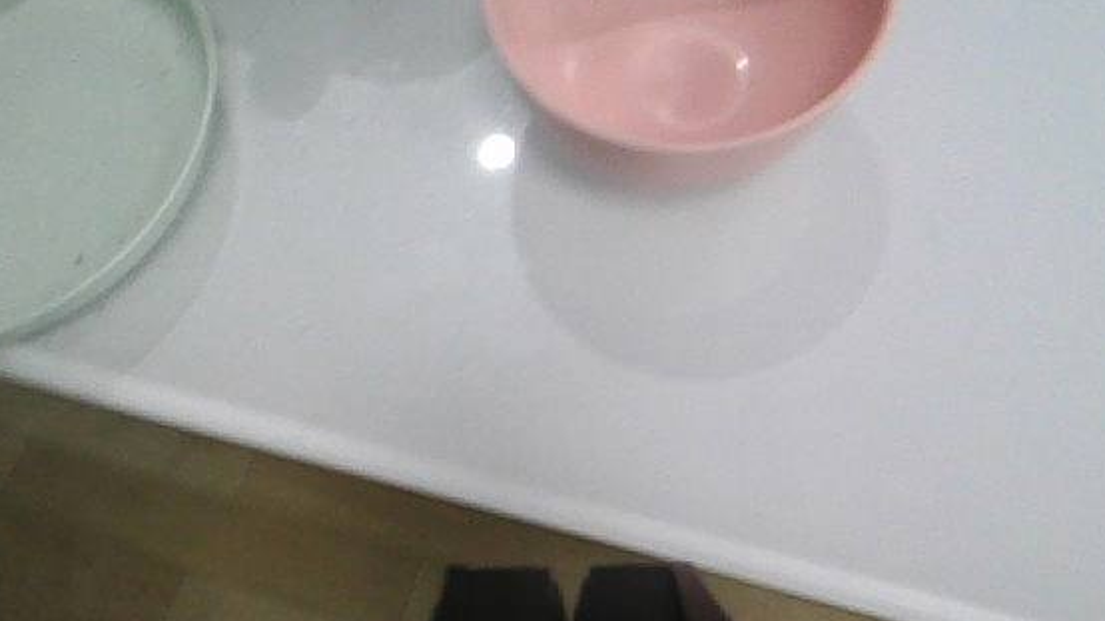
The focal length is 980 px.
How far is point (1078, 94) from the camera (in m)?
0.38
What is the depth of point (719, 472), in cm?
32.5
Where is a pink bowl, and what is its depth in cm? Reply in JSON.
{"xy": [675, 36], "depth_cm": 37.5}
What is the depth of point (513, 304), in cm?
35.1
